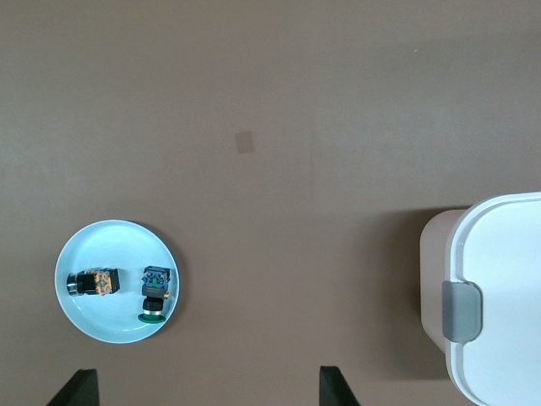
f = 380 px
I need to line up with the light blue plate at (x=126, y=246). How far sideways?
A: 0.152 meters to the left
B: 0.152 meters to the right
A
How far is the light blue plate at (x=126, y=246) displaced vertically from the end effector's aim, in the end effector frame?
0.009 meters up.
After a 0.9 meters push forward along its pointing axis, is the end effector still shy of the light blue plate at (x=126, y=246)?
A: No
B: Yes
A
